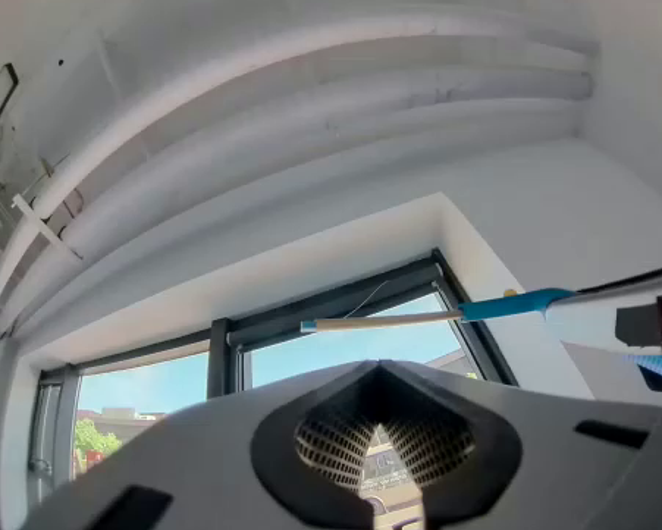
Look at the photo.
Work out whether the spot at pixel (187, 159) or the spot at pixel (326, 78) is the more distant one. spot at pixel (187, 159)
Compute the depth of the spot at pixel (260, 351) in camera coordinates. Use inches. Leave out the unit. 34.6
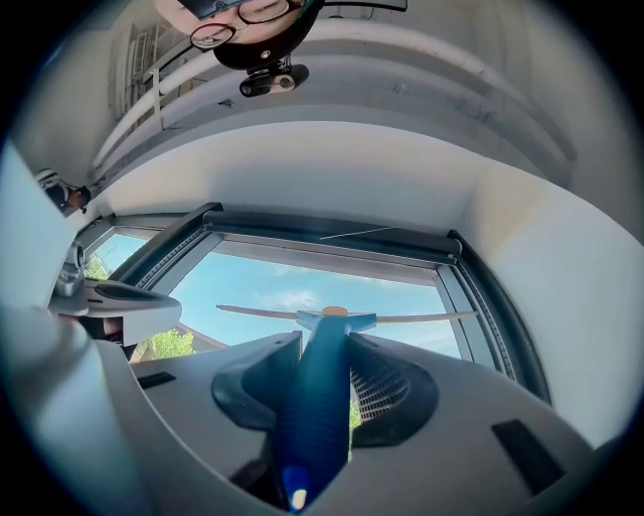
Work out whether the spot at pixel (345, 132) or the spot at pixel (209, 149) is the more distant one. spot at pixel (209, 149)
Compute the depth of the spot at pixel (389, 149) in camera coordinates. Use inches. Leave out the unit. 13.0
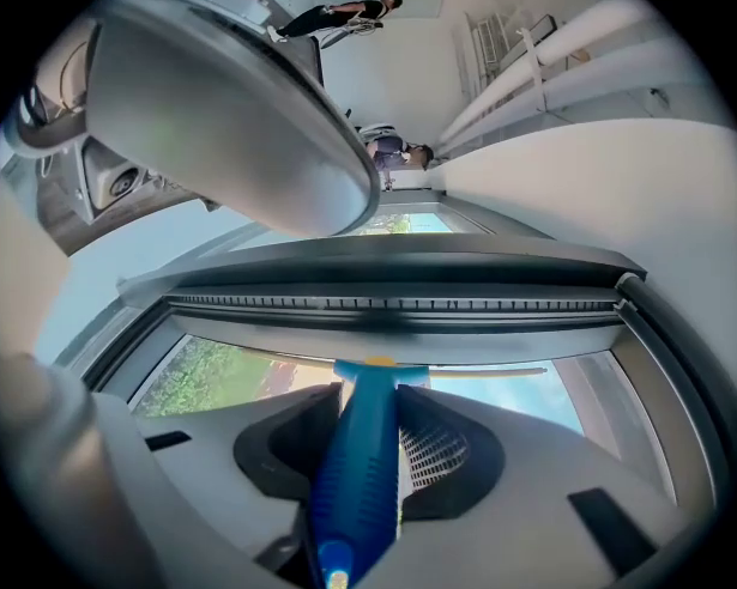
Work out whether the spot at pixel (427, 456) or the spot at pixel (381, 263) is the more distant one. spot at pixel (381, 263)
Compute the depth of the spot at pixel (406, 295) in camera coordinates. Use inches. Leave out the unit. 6.4
